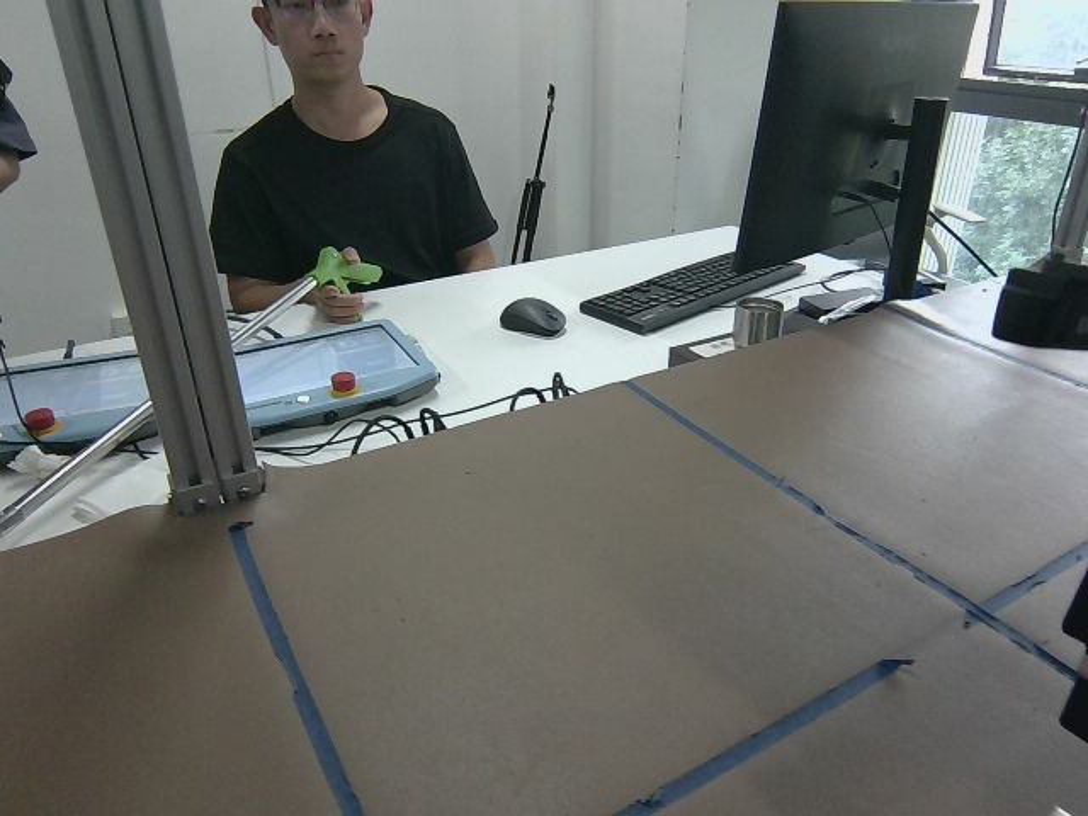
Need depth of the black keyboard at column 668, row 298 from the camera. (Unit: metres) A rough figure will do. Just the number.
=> 1.28
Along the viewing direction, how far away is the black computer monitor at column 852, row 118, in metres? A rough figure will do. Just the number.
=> 1.03
